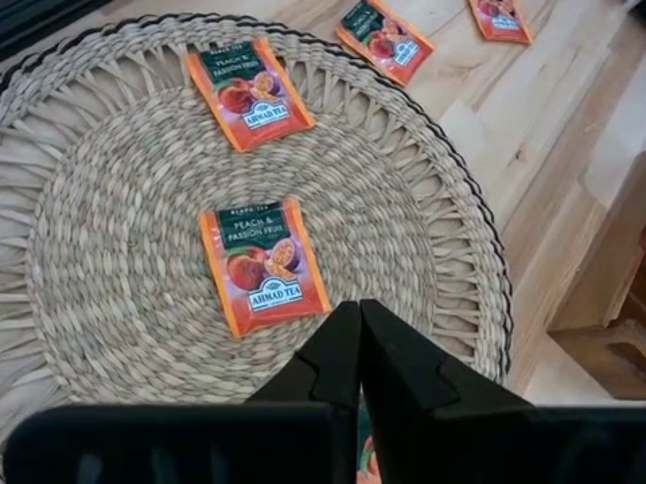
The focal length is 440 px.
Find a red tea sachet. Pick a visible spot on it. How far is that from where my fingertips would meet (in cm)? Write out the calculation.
Where the fingertips would meet: at (362, 322), depth ≈ 11.0 cm
Red tea sachet: at (255, 101), depth ≈ 29.5 cm
Forward = object depth − fingertip depth = 29.5 − 11.0 = 18.5 cm
Right of the fingertips ≈ -5.5 cm
Down from the fingertips ≈ -11.7 cm
Distance = √(forward² + right² + down²) = √(18.5² + (-5.5)² + (-11.7)²) = 22.6 cm
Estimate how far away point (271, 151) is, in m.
0.293
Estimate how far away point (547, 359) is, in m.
0.319
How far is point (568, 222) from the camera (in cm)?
36.9
